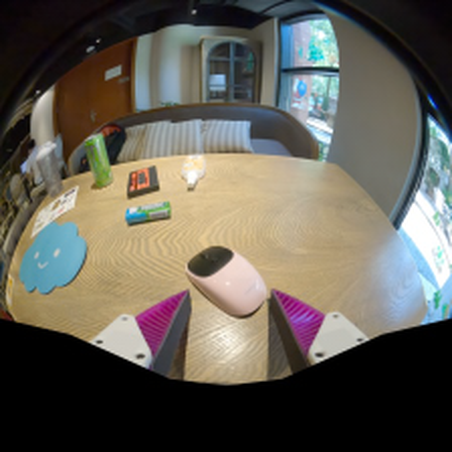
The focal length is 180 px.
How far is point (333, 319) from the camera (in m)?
0.086
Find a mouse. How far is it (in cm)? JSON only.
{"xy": [224, 277], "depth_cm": 19.1}
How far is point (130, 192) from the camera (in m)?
0.346
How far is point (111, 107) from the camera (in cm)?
193.2
